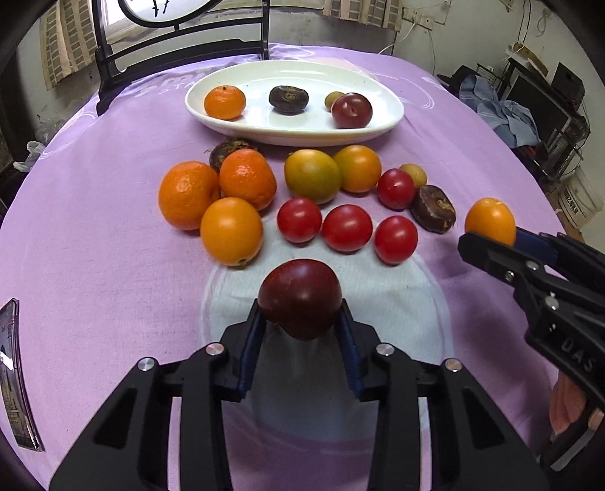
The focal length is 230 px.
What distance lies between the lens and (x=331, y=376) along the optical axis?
110 mm

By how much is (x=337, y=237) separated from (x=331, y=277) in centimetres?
3.9

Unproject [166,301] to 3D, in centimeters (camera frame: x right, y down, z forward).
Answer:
(-8.1, 3.2, 12.4)

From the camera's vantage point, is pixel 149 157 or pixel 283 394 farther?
pixel 149 157

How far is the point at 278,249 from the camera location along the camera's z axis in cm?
14.8

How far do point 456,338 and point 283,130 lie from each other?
192 millimetres

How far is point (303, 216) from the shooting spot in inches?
5.27

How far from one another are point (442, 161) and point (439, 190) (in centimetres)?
9.3

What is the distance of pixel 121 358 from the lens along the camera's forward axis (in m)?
0.100

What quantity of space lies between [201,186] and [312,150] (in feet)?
0.251

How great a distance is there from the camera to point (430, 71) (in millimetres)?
850

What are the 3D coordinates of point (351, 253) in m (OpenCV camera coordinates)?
(0.034, 0.003, 0.151)

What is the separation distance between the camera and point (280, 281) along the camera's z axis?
0.099 m

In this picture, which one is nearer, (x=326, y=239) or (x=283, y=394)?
(x=283, y=394)

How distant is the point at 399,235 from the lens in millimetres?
130

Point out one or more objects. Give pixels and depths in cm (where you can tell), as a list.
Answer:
- small yellow fruit (333,99)
- white oval plate (386,113): 22.8 cm
- mandarin (224,102): 18.8 cm
- dark red plum (301,297): 9.6 cm
- dark water chestnut (288,99)

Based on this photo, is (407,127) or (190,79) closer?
(407,127)

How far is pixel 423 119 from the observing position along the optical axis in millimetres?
263
